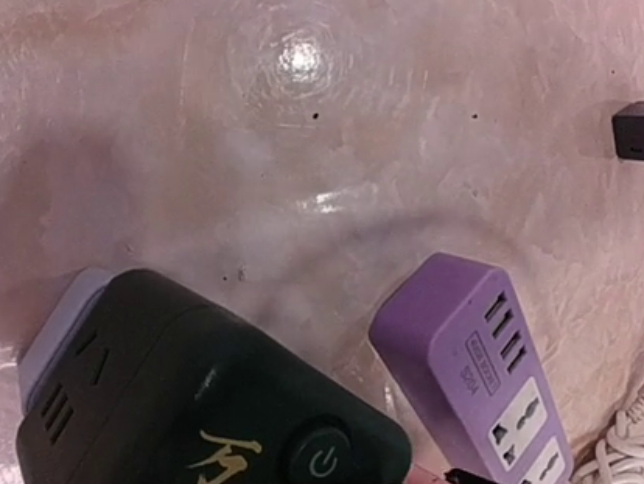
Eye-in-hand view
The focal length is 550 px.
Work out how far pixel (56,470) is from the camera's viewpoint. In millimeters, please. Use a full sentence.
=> The estimated depth of pixel (56,470) from the camera is 82 millimeters.
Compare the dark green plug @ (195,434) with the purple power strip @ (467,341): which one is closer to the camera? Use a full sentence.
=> Depth-wise, of the dark green plug @ (195,434) and the purple power strip @ (467,341), the nearer is the dark green plug.
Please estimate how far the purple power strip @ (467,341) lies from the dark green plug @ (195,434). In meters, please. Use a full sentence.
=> Measured in 3D, the distance from the purple power strip @ (467,341) to the dark green plug @ (195,434) is 0.121 meters.
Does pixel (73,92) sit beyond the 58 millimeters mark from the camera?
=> Yes
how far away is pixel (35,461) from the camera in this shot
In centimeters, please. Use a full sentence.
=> The distance between the lens and pixel (35,461) is 8.8 centimeters.
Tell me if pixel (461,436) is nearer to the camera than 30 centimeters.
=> Yes
